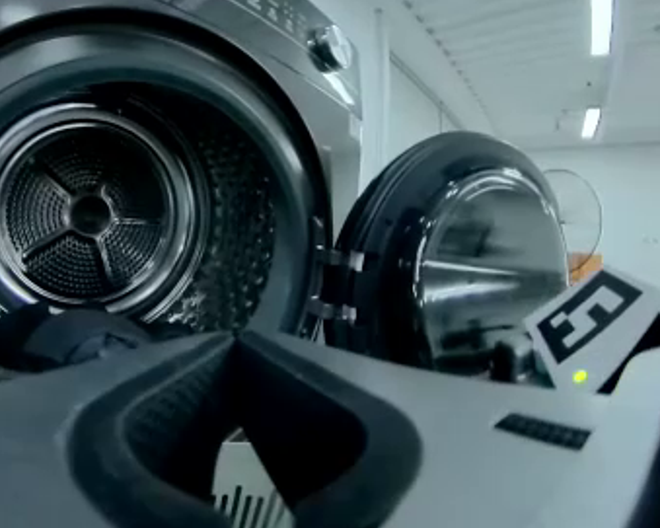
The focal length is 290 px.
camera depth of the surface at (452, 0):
1.968m.
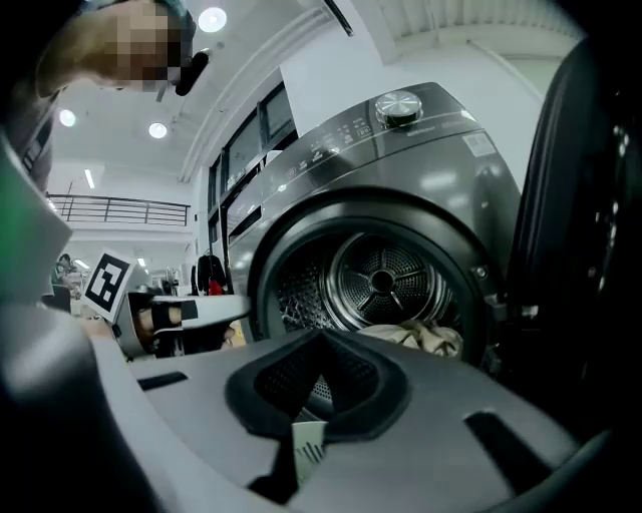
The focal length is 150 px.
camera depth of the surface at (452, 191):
0.130m.
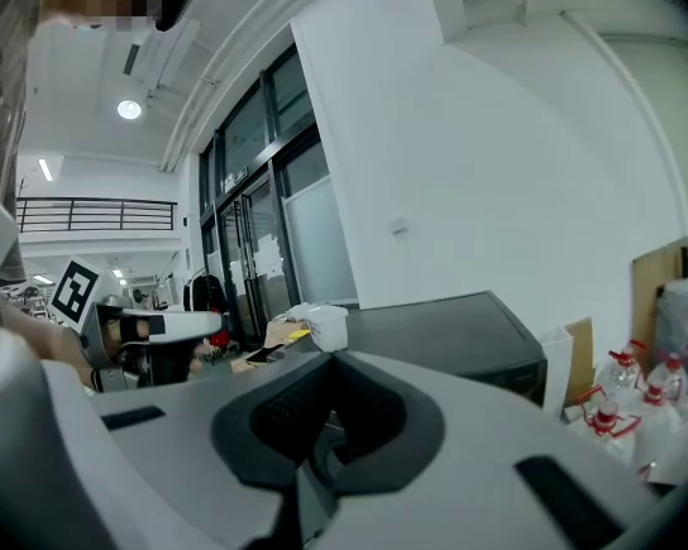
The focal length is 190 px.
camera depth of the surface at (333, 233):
1.744m.
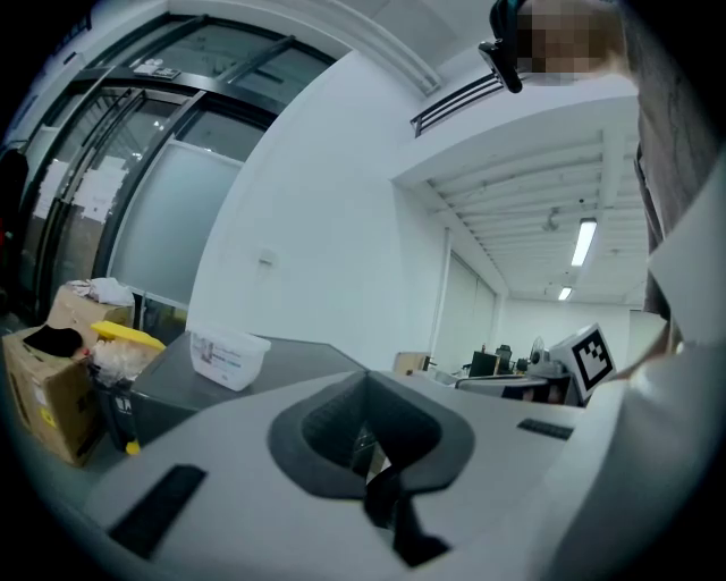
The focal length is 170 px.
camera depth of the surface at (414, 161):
1.313m.
